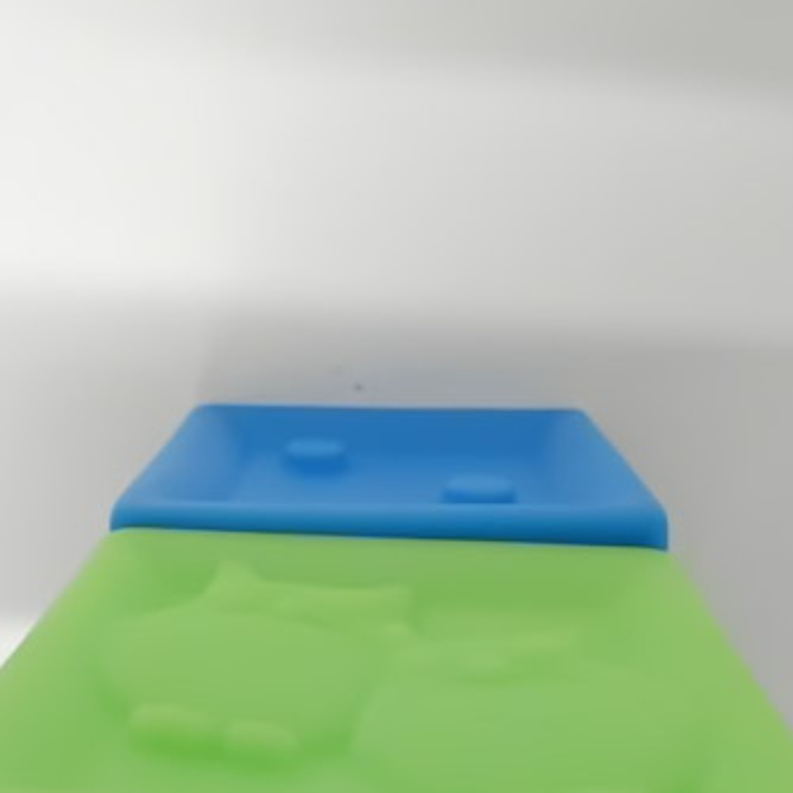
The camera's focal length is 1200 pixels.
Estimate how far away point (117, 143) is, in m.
0.153
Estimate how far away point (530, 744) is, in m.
0.077
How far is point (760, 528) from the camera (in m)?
0.166
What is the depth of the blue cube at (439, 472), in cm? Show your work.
Actual size ~ 5.2 cm
Opposite edges: (152, 462), (639, 480)
Size in the image = sqrt((639 - 152)**2 + (480 - 462)**2) = 487 px
Distance from the camera = focal length * actual size / size in the image = 1200 * 5.2 / 487 = 12.8 cm
